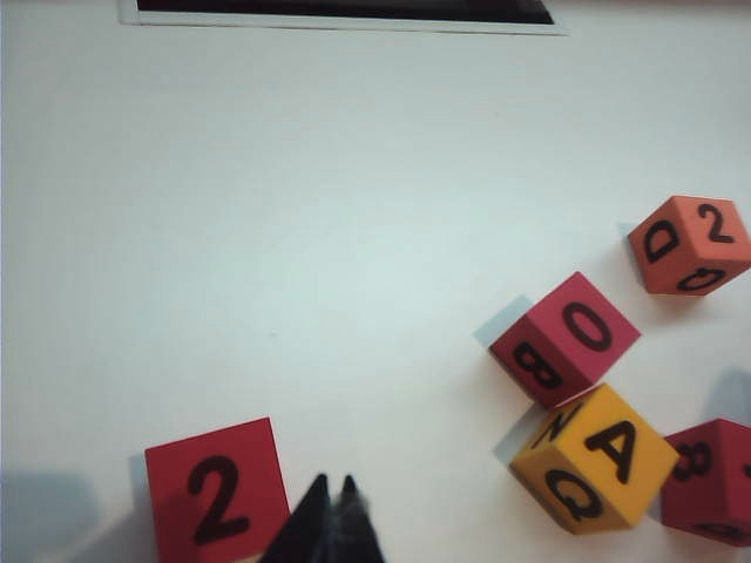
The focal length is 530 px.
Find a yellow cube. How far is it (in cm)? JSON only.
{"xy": [595, 463], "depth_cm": 25.8}
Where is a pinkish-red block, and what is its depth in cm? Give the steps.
Pixel: (565, 343)
Edges: (521, 384), (609, 302)
Size in pixels = √((609 − 521)² + (384 − 302)²) = 120 px
True size ≈ 7.1 cm
Distance from the camera = focal length × true size ÷ size in pixels = 530 × 7.1 ÷ 120 = 31.4 cm
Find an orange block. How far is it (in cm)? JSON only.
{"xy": [692, 245], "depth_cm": 34.9}
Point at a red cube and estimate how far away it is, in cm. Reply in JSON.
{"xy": [220, 509], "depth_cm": 21.1}
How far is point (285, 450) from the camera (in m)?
0.276
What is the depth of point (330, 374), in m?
0.301
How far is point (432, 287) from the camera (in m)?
0.346
